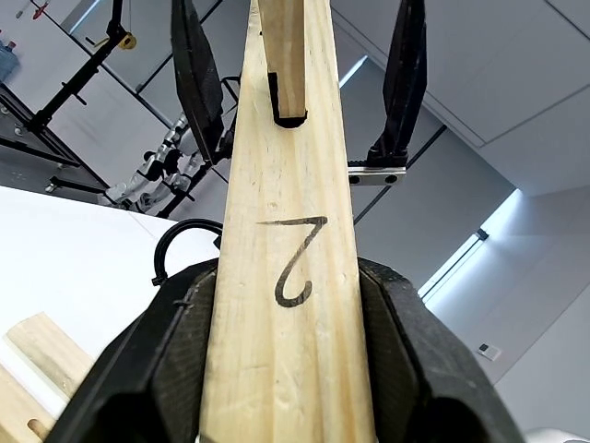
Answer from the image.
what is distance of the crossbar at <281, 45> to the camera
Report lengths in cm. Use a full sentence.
The range from the camera to the crossbar at <281, 45> is 8.7cm.
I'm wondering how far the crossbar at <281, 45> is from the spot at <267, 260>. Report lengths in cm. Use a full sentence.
From the spot at <267, 260> to the crossbar at <281, 45> it is 6.6cm.
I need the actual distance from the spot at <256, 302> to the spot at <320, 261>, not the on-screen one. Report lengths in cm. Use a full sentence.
Between the spot at <256, 302> and the spot at <320, 261>, the distance is 2.1cm.
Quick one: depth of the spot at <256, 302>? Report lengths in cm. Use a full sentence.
The distance between the camera and the spot at <256, 302> comes out to 7.6cm.
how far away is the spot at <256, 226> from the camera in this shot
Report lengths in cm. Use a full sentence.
From where the picture was taken, the spot at <256, 226> is about 8.6cm away.
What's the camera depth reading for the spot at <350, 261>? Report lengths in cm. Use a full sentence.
The spot at <350, 261> has a depth from the camera of 8.0cm.
